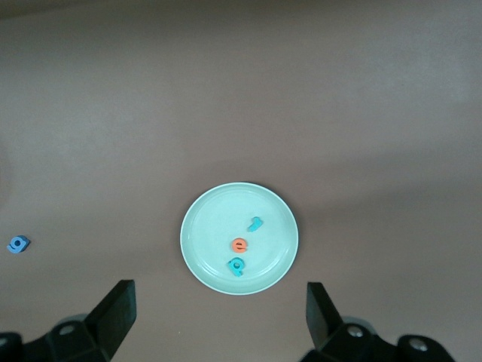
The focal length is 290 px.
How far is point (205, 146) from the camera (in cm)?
48.8
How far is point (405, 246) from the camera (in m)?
0.51
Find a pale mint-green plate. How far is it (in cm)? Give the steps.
Location: (220, 216)
Endpoints: (181, 238), (297, 238)
Size in pixels = 297 - 181 = 116 px
True size ≈ 19.7 cm
Depth = focal length × true size / size in pixels = 290 × 19.7 / 116 = 49.2 cm
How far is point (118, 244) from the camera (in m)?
0.52
